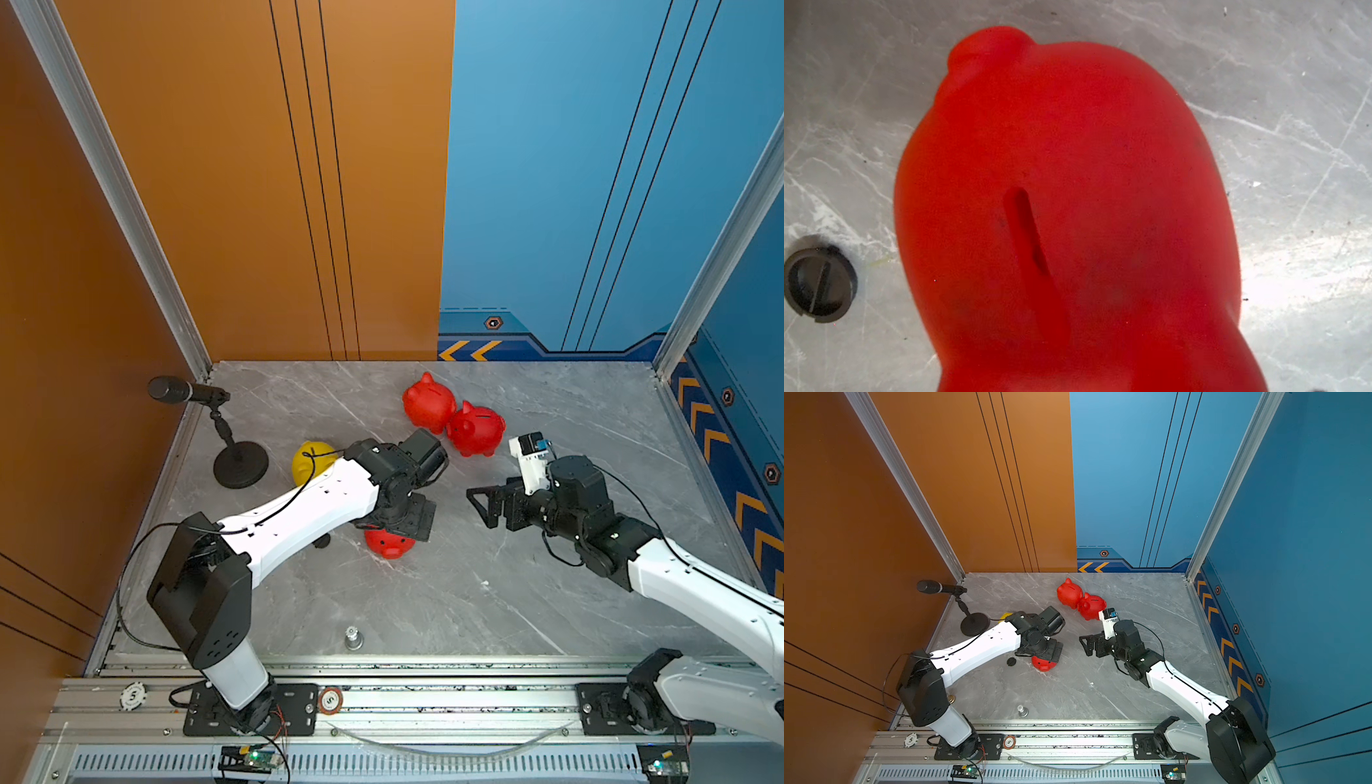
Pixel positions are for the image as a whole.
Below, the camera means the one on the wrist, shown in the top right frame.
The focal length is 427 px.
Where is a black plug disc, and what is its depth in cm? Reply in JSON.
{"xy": [820, 275], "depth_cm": 20.2}
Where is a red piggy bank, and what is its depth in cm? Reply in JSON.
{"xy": [1069, 248], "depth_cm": 9.5}
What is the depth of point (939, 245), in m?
0.10
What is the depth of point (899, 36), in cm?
18.4
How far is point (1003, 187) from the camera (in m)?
0.10
